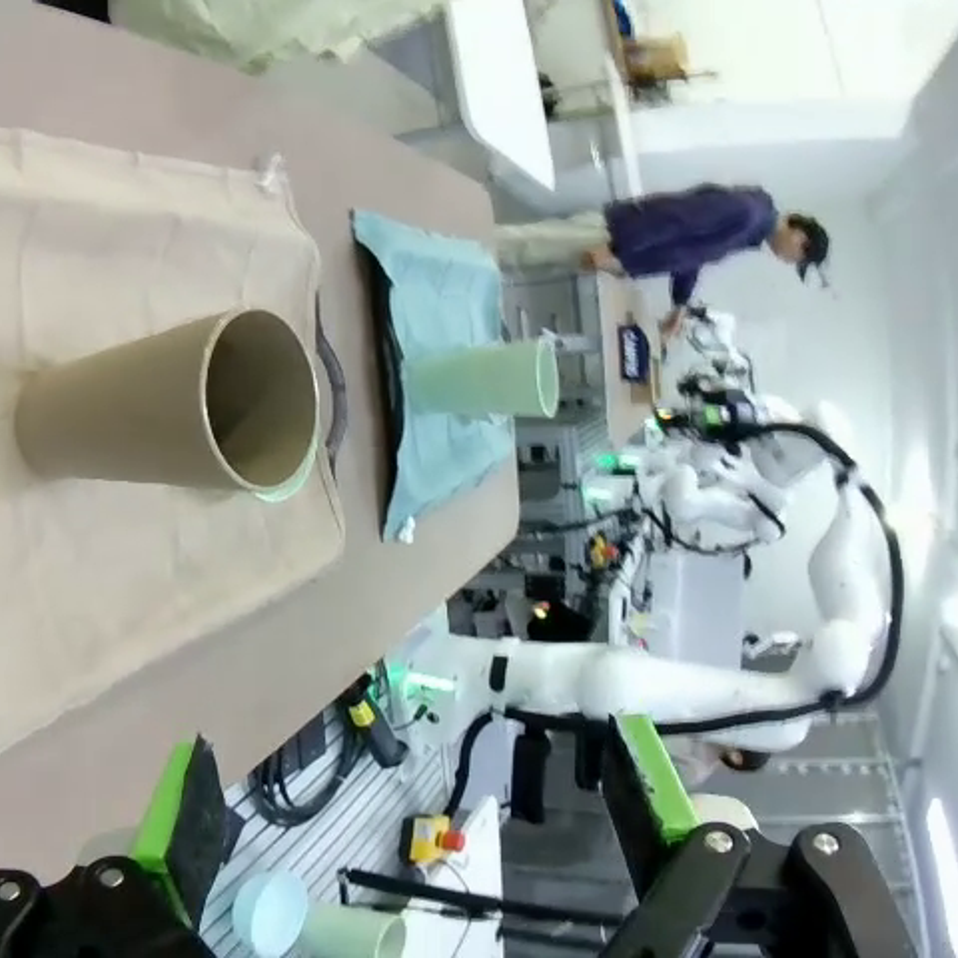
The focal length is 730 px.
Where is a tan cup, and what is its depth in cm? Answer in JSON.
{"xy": [174, 406], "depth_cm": 29.6}
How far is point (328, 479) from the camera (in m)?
0.65
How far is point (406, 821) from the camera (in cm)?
116.1
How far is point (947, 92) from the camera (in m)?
2.54
